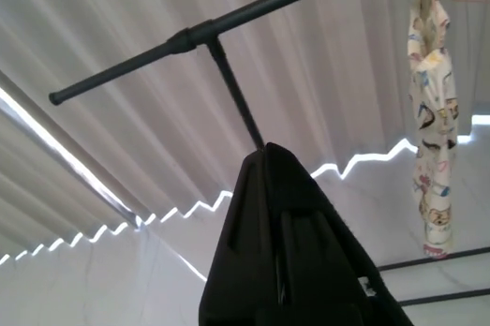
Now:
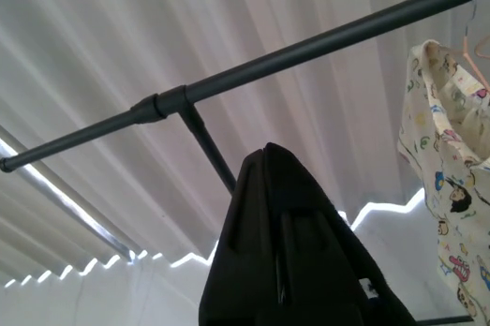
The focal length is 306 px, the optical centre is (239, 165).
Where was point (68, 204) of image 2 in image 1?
[79, 172]
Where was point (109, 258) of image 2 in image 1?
[117, 225]
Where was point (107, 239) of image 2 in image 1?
[115, 207]
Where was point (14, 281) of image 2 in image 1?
[26, 252]
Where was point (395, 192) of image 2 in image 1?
[379, 142]
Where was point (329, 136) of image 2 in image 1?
[320, 89]
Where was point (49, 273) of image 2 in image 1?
[60, 240]
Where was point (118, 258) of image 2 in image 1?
[126, 225]
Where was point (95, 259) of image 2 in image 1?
[104, 226]
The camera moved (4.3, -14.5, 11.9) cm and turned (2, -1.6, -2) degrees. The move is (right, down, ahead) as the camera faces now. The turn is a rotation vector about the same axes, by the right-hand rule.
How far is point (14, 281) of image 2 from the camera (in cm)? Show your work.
Same point in image 1: (26, 252)
Lens distortion: small
Without the rotation = (26, 252) rotated by (-2, 1.6, 2) degrees = (33, 255)
Parallax in y = 255 − 281 = -26 px
Pixels from centre = 255 − 165 = 90 px
Depth = (focal length × move down − pixels from centre × move ahead) / parallax = (306 × (-14.5) − 90 × 11.9) / (-26) = (-4437 − 1071) / (-26) = -5508 / (-26) = 211.8 cm
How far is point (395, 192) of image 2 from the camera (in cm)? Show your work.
Same point in image 1: (379, 142)
Lens distortion: small
Without the rotation = (379, 142) rotated by (-2, 1.6, 2) degrees = (390, 158)
Parallax in y = 158 − 192 = -34 px
Pixels from centre = 158 − 165 = -7 px
Depth = (focal length × move down − pixels from centre × move ahead) / parallax = (306 × (-14.5) − (-7) × 11.9) / (-34) = (-4437 − (-83.3)) / (-34) = -4353.7 / (-34) = 128.0 cm
